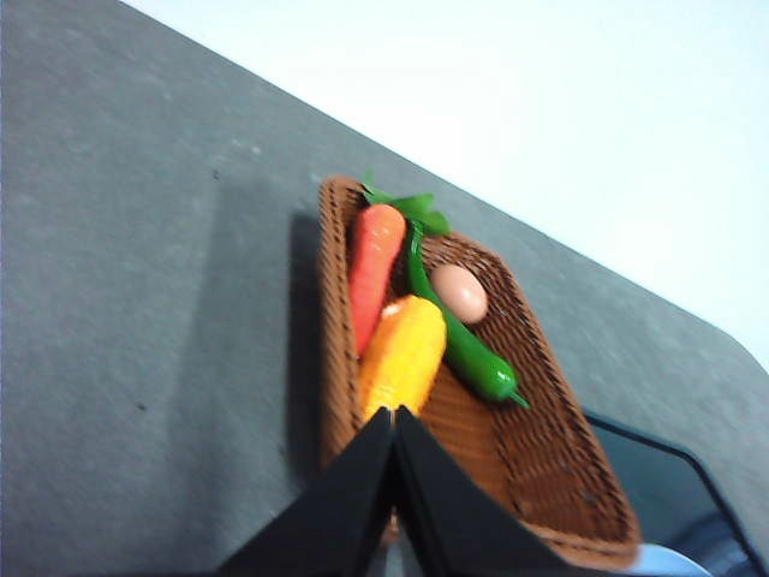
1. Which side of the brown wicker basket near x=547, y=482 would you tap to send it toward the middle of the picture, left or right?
right
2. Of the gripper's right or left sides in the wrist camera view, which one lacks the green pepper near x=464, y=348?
left
